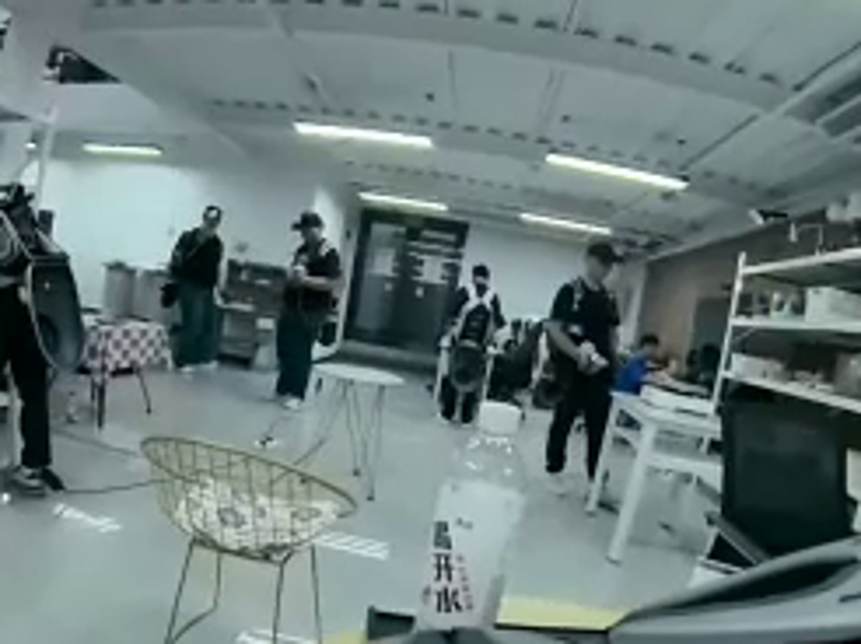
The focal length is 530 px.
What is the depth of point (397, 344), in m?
5.072
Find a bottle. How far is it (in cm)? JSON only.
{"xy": [481, 498], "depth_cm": 36.4}
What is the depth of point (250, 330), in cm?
500.0
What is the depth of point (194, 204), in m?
4.768
